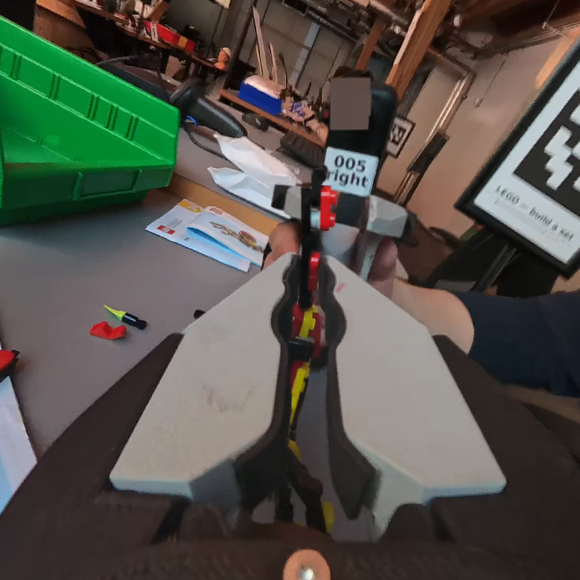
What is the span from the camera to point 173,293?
315 millimetres

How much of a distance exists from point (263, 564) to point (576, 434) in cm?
60.5

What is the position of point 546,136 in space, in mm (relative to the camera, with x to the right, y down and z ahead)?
(419, -248, 637)

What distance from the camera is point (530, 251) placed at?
70.0 centimetres

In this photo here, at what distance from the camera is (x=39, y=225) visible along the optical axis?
31.7cm

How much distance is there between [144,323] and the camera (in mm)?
261

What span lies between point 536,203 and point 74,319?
71.7 cm

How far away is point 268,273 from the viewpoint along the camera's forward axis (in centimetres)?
11.8

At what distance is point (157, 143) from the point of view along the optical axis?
43.2cm

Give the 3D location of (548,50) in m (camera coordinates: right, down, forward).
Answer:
(3.130, -2.865, 4.734)

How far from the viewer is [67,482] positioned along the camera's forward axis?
6.6 centimetres

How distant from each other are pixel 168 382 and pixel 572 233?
79.3cm

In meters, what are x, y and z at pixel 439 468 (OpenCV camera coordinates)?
(0.025, 0.030, 0.064)

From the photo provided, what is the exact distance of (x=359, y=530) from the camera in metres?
0.197

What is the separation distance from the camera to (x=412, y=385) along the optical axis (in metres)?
0.080
